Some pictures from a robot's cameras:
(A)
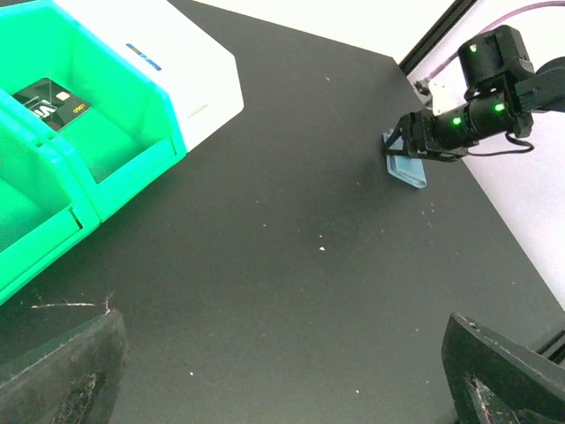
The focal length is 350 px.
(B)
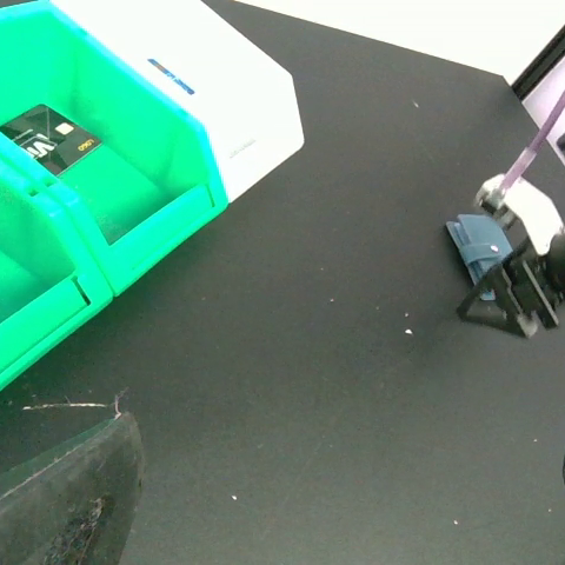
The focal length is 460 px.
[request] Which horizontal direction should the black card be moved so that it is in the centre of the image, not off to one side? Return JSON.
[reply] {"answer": "right"}
